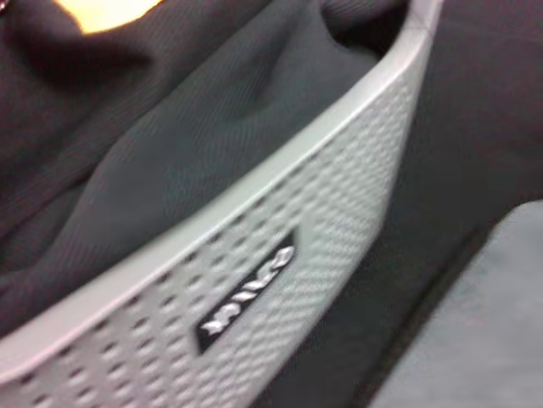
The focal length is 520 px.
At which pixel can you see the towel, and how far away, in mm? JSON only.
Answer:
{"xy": [204, 127], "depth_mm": 146}

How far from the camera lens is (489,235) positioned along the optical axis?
311mm

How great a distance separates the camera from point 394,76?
19.0cm

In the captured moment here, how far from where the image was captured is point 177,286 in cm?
14.5

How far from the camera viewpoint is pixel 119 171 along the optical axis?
13.0 cm

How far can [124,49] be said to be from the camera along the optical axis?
0.141 metres

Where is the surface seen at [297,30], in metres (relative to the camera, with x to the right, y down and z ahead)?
(0.010, -0.056, 0.167)

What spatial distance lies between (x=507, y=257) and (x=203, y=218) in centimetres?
22.2

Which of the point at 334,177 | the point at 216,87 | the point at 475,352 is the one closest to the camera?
the point at 216,87

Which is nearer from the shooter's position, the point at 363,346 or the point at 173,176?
the point at 173,176

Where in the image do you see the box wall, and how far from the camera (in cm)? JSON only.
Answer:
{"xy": [339, 213], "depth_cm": 21.3}

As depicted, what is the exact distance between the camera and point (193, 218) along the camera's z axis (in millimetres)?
143

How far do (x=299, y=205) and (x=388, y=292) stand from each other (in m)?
0.128

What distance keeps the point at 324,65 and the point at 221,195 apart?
5.5 centimetres

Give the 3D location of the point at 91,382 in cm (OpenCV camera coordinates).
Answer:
(-4.6, 4.6, 13.7)

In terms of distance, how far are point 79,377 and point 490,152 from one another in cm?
31.8

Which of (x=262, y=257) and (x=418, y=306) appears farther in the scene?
(x=418, y=306)

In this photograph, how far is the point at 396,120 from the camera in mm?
215

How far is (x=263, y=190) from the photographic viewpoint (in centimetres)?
15.5
